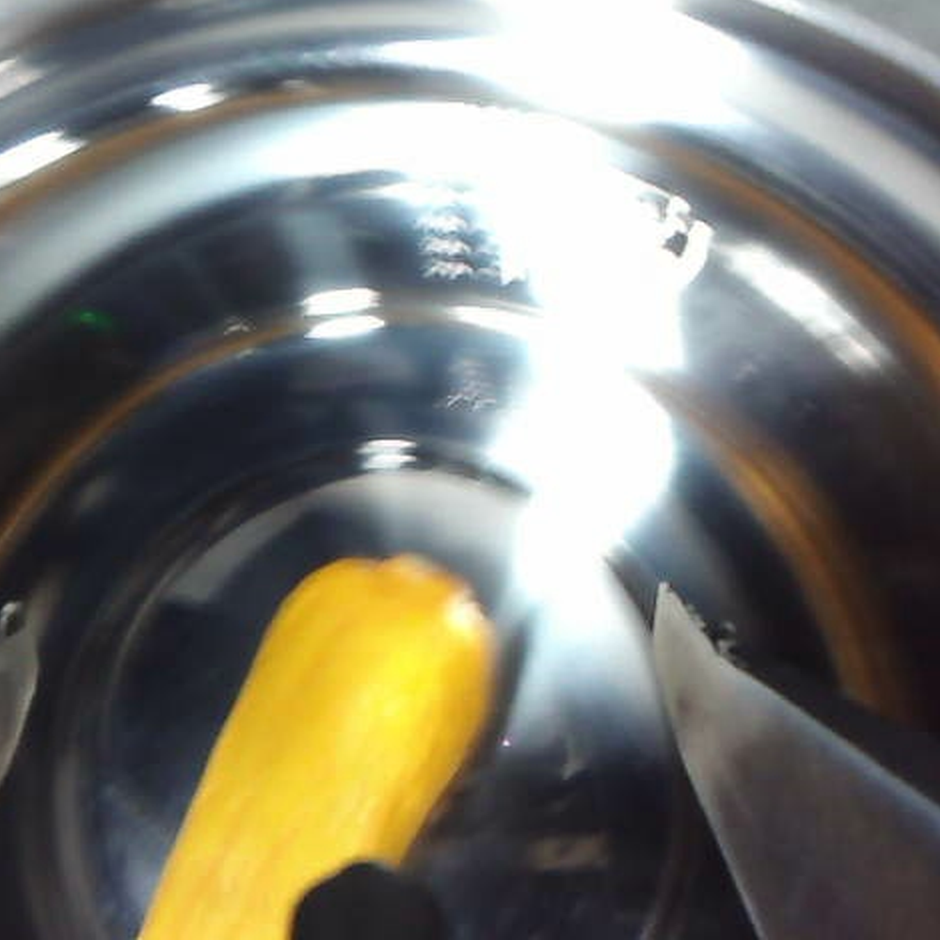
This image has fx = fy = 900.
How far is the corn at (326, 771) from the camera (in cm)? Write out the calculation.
Real size ≈ 4.0 cm
Edges: (225, 725), (427, 817)
Apparent size = √((427 - 225)² + (817 - 725)²) = 222 px
Distance = focal length × real size / apparent size = 900 × 4.0 / 222 = 16.2 cm
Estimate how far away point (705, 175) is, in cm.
13.7
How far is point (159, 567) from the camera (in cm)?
21.0
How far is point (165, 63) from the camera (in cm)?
14.7
